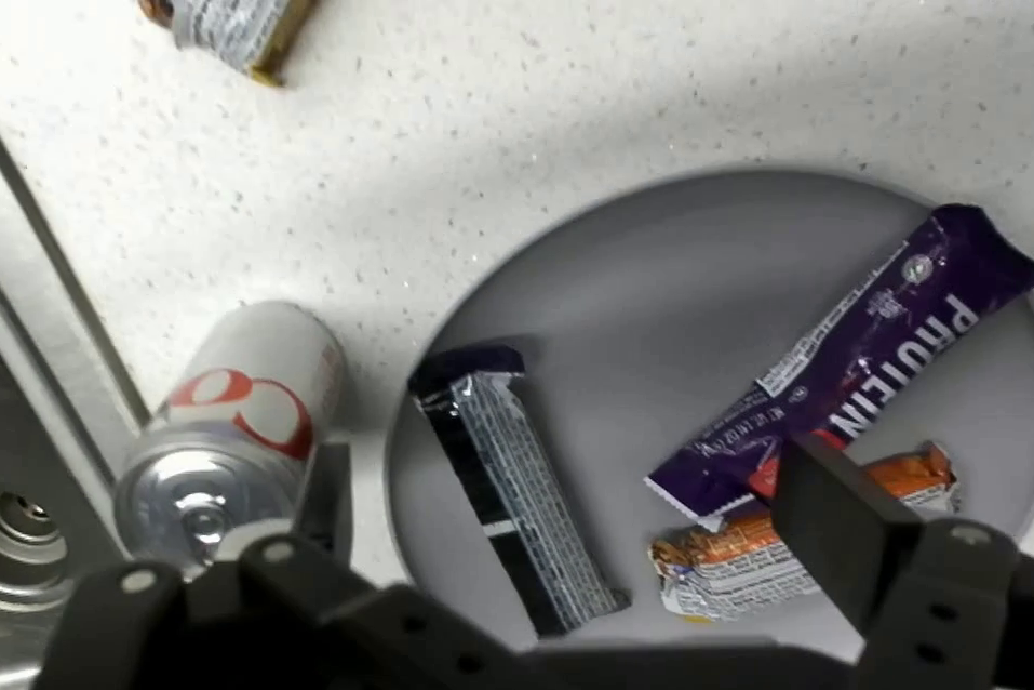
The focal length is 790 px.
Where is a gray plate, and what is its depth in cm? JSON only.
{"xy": [655, 301], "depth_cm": 29.9}
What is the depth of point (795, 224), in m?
0.280
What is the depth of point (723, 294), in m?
0.296
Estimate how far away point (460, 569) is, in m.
0.356
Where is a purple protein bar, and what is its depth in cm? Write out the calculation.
Location: (953, 274)
Edge pixels: (811, 331), (878, 414)
Apparent span = sqrt((878 - 811)^2 + (414 - 331)^2) = 107 px
True span ≈ 3.7 cm
Depth = focal length * true span / apparent span = 790 * 3.7 / 107 = 27.3 cm
